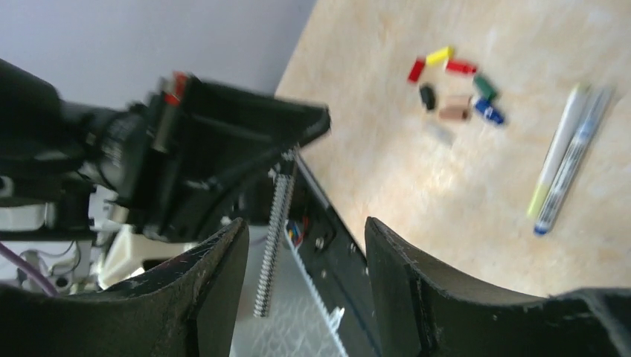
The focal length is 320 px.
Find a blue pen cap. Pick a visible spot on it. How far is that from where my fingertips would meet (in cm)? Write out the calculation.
Where the fingertips would meet: pixel (307, 225), depth: about 14.9 cm
Blue pen cap: pixel (492, 114), depth: about 33.1 cm
Ahead = object depth - fingertip depth = 33.1 - 14.9 = 18.2 cm
Right of the fingertips: about 18.7 cm
Down from the fingertips: about -8.9 cm
Distance = sqrt(ahead^2 + right^2 + down^2) = sqrt(18.2^2 + 18.7^2 + (-8.9)^2) = 27.6 cm
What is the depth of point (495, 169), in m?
0.334
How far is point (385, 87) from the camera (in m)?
0.461
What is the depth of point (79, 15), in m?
0.515
